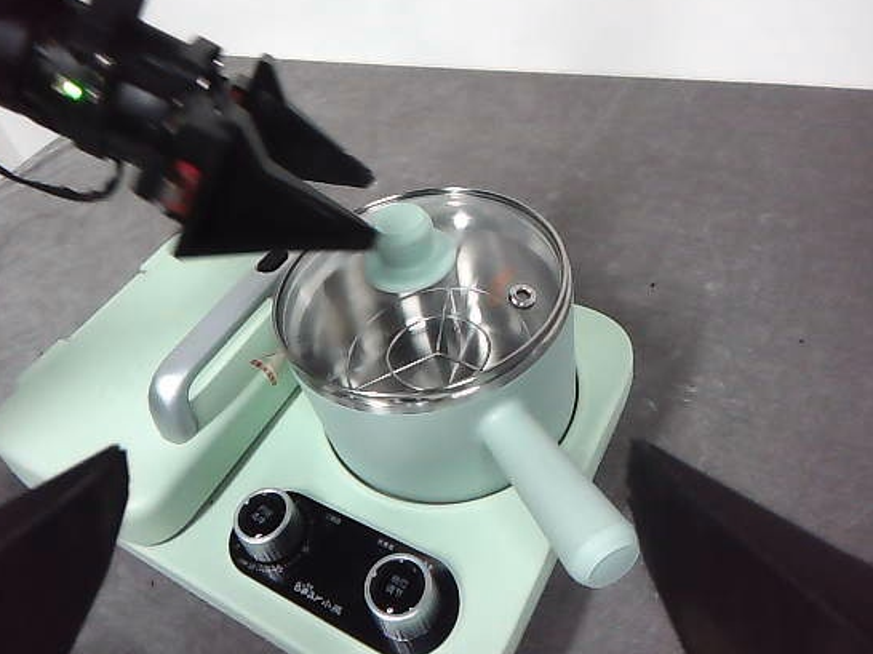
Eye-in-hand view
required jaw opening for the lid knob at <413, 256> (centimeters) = 4.2
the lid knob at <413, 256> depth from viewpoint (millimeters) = 357
